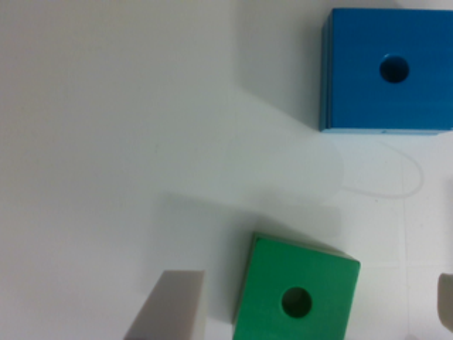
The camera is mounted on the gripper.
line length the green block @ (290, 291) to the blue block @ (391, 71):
14.3 cm
